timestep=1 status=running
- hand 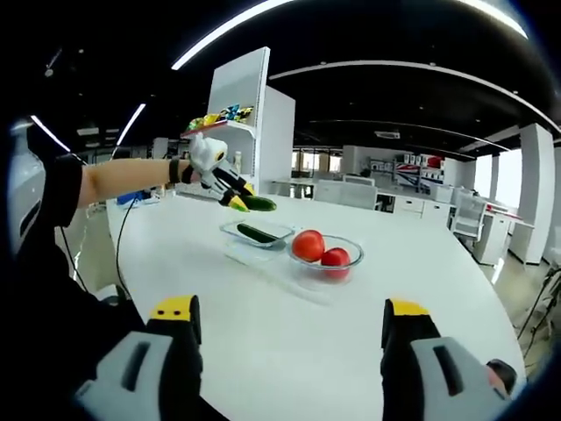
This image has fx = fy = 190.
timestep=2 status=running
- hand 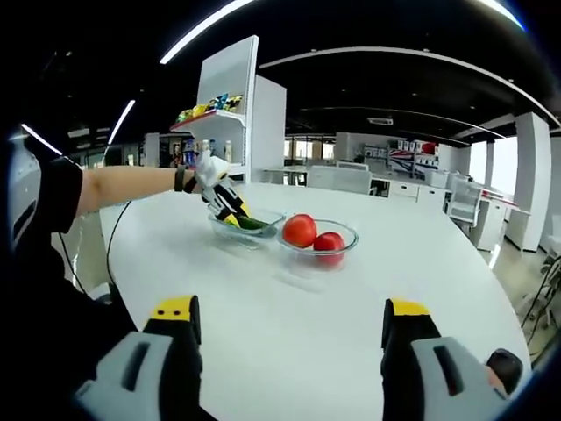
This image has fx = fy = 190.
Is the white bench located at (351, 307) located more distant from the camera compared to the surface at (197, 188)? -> no
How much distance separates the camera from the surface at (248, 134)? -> 51.1 inches
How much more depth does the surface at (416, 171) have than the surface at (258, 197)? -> 220.5 inches
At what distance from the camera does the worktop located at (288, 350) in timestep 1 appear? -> 7.9 inches
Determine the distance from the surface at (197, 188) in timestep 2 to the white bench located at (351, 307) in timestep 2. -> 16.6 inches
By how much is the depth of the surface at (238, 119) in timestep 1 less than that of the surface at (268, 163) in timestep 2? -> 83.9 inches
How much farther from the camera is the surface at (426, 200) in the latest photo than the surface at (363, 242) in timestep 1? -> 50.9 inches
